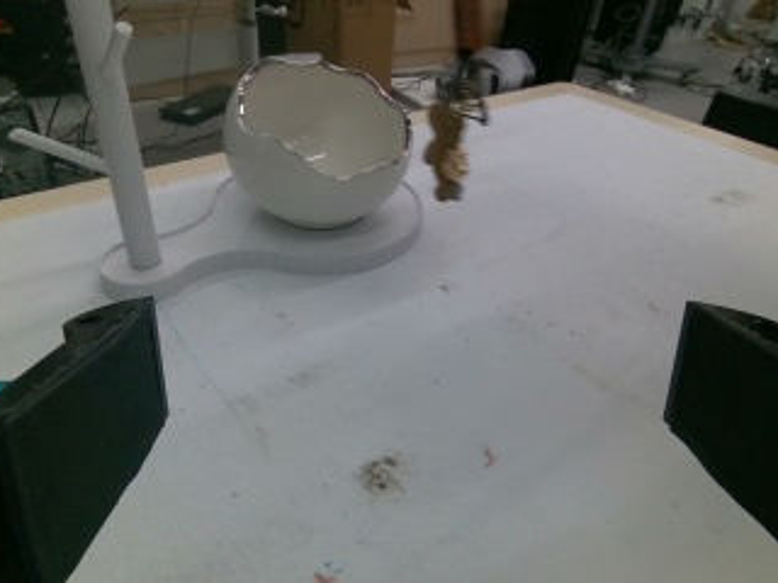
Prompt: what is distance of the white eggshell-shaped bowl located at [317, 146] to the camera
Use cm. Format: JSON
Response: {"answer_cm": 42.7}

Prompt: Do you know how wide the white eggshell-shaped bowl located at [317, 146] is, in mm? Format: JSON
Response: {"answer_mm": 131}

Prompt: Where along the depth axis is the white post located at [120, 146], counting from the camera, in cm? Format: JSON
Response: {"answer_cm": 29.7}

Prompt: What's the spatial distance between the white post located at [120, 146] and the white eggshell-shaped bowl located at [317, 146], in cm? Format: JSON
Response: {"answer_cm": 16.8}

